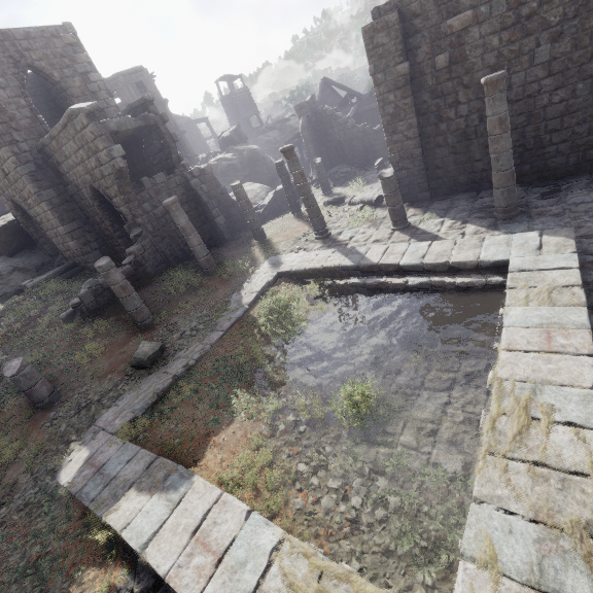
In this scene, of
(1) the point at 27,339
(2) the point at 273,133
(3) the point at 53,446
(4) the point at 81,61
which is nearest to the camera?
(3) the point at 53,446

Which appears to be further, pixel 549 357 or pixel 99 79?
pixel 99 79

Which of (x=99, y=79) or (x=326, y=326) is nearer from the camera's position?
(x=326, y=326)

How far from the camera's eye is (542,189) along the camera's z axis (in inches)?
421

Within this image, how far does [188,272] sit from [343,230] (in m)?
6.78

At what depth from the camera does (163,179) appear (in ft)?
49.3

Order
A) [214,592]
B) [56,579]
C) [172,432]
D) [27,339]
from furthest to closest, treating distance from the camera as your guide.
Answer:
[27,339] → [172,432] → [56,579] → [214,592]

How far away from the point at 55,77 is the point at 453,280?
780 inches

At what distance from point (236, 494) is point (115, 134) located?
13722 millimetres

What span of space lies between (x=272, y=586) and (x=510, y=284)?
22.1ft

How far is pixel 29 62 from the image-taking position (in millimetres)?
15112

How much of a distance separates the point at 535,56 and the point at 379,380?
10.9 metres

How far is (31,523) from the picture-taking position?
6627 millimetres

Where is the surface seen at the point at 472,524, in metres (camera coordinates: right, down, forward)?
(2.04, 2.64, 3.79)

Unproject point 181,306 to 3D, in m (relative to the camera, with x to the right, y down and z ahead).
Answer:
(-4.19, 0.35, 12.24)

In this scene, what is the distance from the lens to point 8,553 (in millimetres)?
6203

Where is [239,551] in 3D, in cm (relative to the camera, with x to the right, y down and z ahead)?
(-76, 342, 450)

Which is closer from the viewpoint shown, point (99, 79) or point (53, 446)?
point (53, 446)

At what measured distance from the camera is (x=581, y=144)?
33.8 ft

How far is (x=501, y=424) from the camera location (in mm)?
4552

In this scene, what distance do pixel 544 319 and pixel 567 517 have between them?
10.9ft

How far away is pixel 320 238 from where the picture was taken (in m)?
14.1

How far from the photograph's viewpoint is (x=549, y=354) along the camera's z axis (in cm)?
510
